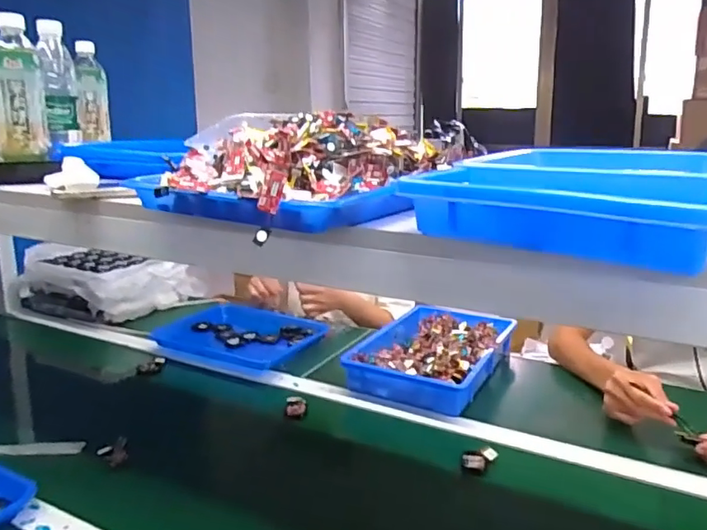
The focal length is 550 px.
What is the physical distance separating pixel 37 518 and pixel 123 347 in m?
0.592

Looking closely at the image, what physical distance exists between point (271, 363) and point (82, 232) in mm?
547

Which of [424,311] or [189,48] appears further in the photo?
[189,48]

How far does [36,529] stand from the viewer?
72.1cm

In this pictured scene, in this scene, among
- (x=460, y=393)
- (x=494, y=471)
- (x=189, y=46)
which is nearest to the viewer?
(x=494, y=471)

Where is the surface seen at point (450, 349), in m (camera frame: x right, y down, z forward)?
(0.185, 0.156, 1.043)

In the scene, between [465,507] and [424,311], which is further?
[424,311]

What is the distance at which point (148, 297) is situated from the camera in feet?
4.465

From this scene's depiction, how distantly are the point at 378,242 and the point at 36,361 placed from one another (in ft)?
4.488

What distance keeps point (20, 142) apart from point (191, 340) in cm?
56.2

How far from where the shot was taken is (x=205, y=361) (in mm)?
1108

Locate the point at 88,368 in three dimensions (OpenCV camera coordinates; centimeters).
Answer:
(-74.4, 28.8, 164.4)

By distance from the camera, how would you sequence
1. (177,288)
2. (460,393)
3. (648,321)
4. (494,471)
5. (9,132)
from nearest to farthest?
(648,321) < (9,132) < (494,471) < (460,393) < (177,288)

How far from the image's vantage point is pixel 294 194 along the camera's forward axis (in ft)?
1.361

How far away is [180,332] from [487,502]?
743mm

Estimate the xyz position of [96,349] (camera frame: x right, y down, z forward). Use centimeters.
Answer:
(-73.2, 23.6, 166.4)

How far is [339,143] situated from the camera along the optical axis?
0.487 meters

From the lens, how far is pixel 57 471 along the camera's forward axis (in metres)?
0.846

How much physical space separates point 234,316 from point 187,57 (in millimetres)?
1431

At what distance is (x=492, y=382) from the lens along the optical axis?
1046 mm

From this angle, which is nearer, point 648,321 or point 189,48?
point 648,321

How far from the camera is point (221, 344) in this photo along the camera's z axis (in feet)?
3.854

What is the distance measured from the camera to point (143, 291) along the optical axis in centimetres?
135.5
